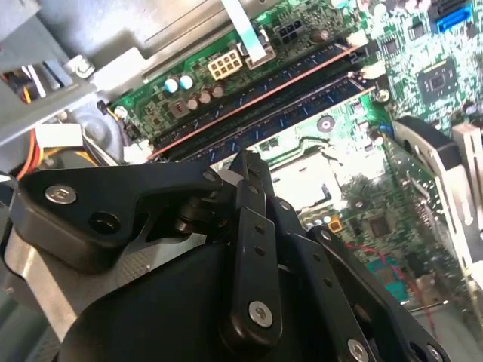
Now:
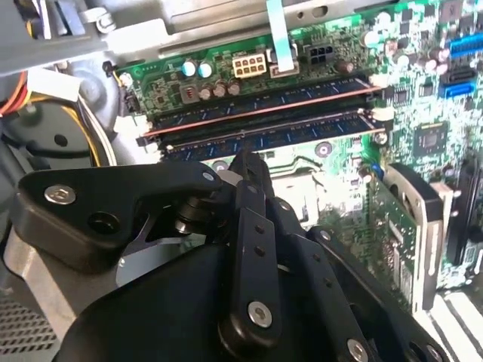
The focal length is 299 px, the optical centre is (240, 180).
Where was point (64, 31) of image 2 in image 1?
[57, 85]
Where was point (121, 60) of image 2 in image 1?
[113, 96]
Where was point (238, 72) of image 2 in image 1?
[217, 74]
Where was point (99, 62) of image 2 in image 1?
[95, 103]
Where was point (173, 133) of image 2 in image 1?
[175, 148]
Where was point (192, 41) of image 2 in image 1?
[170, 58]
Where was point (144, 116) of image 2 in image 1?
[146, 140]
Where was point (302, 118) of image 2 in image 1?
[294, 99]
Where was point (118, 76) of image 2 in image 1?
[112, 111]
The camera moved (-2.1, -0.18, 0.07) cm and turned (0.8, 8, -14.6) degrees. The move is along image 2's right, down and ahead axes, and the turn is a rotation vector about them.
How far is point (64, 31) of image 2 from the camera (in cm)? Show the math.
In image 1: (57, 85)
Lens distortion: small
Corrected for the turn = (57, 85) rotated by (-0.8, -8, 14.6) degrees = (29, 28)
Disparity in x = 29 - 64 = -35 px
Pixels from centre = 29 - 240 = -211 px
Depth = (focal length * move right - pixels from centre * move ahead) / disparity = (299 * (-2.1) - (-211) * 0.07) / (-35) = (-627.9 - (-14.77)) / (-35) = -613.13 / (-35) = 17.5 cm
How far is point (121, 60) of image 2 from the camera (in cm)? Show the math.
In image 1: (113, 96)
Lens distortion: small
Corrected for the turn = (113, 96) rotated by (-0.8, -8, 14.6) degrees = (89, 58)
Disparity in x = 89 - 121 = -32 px
Pixels from centre = 89 - 240 = -151 px
Depth = (focal length * move right - pixels from centre * move ahead) / disparity = (299 * (-2.1) - (-151) * 0.07) / (-32) = (-627.9 - (-10.57)) / (-32) = -617.33 / (-32) = 19.3 cm
